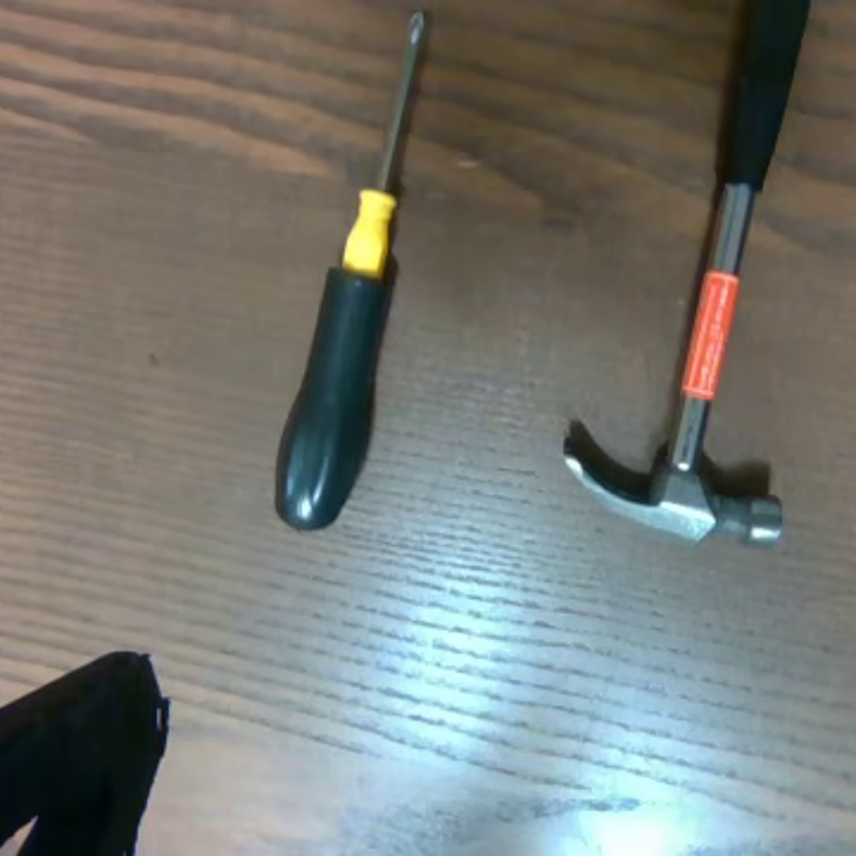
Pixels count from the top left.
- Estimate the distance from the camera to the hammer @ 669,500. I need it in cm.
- 22.3 centimeters
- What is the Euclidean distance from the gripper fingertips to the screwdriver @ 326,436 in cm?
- 14.3 centimeters
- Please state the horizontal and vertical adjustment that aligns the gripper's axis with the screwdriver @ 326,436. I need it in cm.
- Left by 6.1 centimeters, down by 2.7 centimeters
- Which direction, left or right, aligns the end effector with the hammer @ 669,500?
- Right
